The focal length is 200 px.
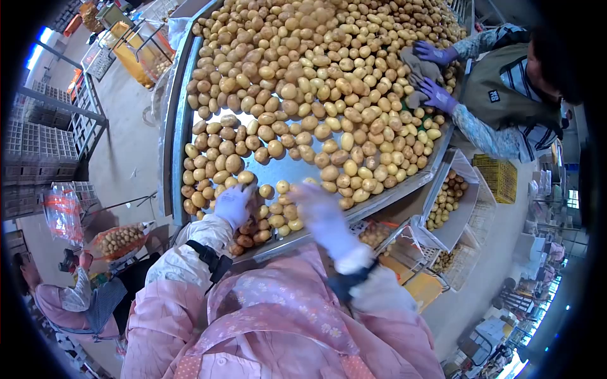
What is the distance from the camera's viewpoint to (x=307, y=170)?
0.56 m

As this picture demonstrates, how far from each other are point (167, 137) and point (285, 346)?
0.58 m

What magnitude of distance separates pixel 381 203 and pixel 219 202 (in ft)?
1.41

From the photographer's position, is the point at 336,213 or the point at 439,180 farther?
the point at 439,180

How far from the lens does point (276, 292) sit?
13.28 inches

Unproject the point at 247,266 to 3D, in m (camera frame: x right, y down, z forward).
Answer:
(-0.153, 0.246, 0.547)

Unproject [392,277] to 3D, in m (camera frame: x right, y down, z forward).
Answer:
(0.196, 0.188, 0.334)

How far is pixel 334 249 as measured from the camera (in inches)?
15.35

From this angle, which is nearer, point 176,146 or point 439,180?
point 176,146

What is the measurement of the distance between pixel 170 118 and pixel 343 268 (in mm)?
612

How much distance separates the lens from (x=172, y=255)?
294 mm

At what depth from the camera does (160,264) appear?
0.27 m

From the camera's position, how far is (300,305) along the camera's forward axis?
0.28 metres

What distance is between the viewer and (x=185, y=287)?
0.880ft

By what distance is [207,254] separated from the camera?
0.35 metres

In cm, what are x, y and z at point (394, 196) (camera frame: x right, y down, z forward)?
(27.6, 3.0, 50.6)

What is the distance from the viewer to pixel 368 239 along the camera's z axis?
3.089 ft

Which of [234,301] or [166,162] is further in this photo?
[166,162]

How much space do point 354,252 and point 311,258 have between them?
283 millimetres

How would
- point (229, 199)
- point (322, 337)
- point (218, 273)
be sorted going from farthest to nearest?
point (229, 199) → point (218, 273) → point (322, 337)

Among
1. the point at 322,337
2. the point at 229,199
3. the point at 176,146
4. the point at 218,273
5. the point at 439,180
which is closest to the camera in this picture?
the point at 322,337

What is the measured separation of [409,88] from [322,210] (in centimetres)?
48.6

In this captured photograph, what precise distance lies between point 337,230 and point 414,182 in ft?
0.98
